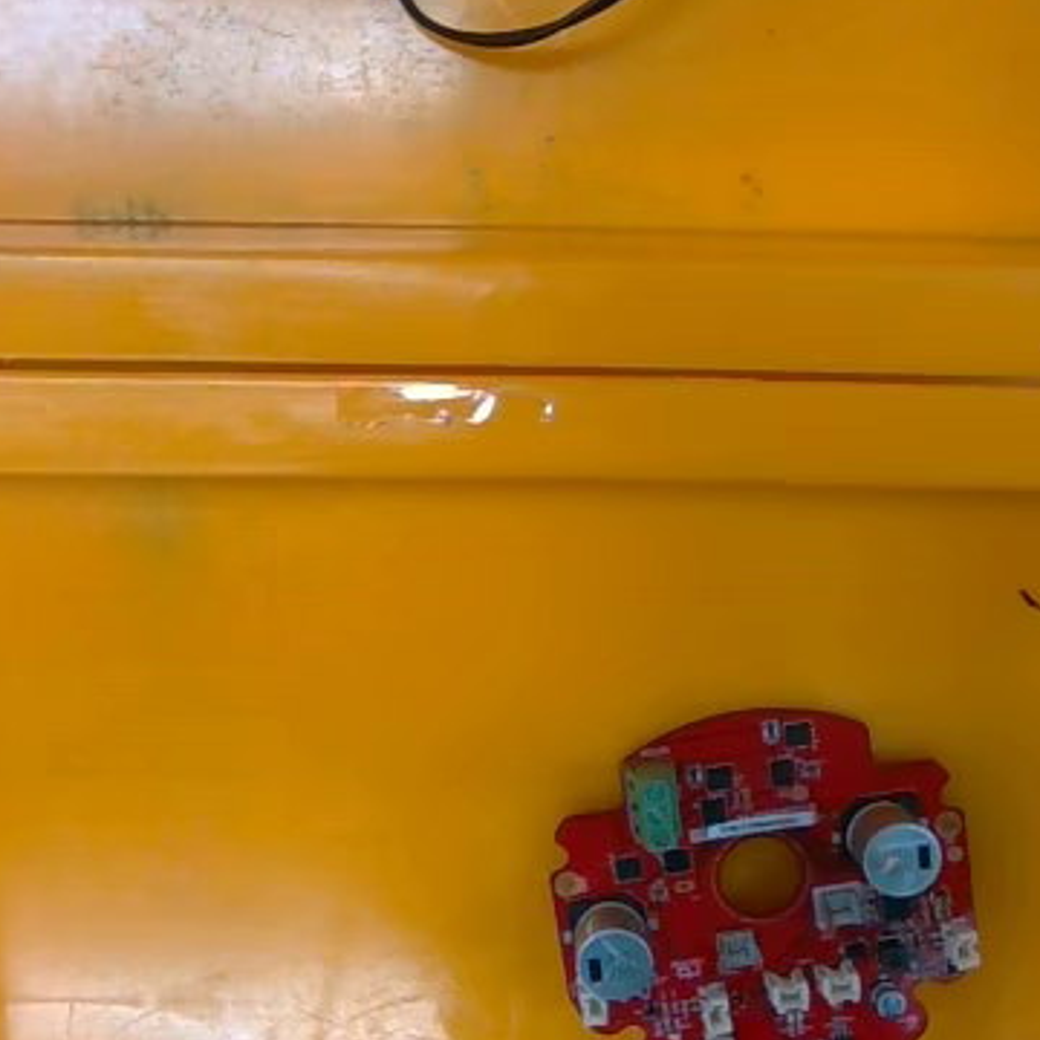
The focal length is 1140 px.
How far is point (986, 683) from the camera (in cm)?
24.4
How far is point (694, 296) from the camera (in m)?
0.158
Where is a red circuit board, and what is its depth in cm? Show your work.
Location: (807, 781)
Opposite edges: (561, 932), (967, 877)
Size in the image = sqrt((967 - 561)^2 + (932 - 877)^2) = 410 px
True size: about 9.1 cm
Distance from the camera = focal length * true size / size in the image = 1140 * 9.1 / 410 = 25.3 cm
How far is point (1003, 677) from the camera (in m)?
0.244
